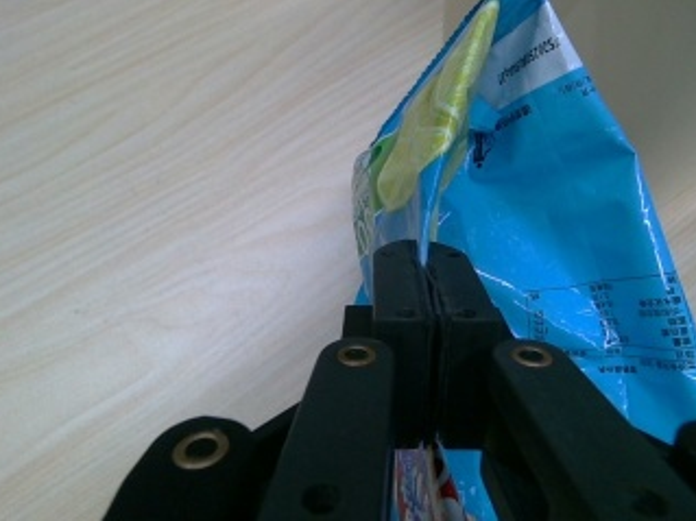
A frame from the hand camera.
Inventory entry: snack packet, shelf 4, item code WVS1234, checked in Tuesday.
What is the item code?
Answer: WVS1234
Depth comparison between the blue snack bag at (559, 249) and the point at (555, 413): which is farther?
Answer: the blue snack bag at (559, 249)
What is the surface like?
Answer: Pale, wood-grained surface
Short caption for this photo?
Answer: Black gripper holding a blue bag
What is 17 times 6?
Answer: 102
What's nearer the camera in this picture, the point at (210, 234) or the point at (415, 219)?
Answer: the point at (415, 219)
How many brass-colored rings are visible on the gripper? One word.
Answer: Three
